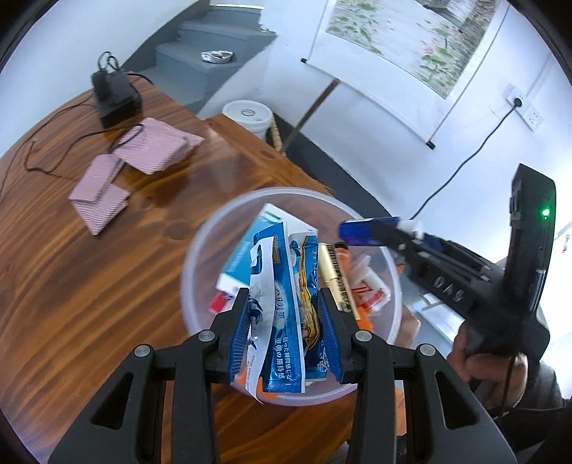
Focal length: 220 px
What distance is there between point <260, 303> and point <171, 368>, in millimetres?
53 millimetres
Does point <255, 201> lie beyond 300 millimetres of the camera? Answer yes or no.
No
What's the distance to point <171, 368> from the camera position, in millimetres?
64 millimetres
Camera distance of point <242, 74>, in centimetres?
102.4 centimetres
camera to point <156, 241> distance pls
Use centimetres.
21.8 centimetres
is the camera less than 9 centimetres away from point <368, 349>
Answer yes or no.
Yes
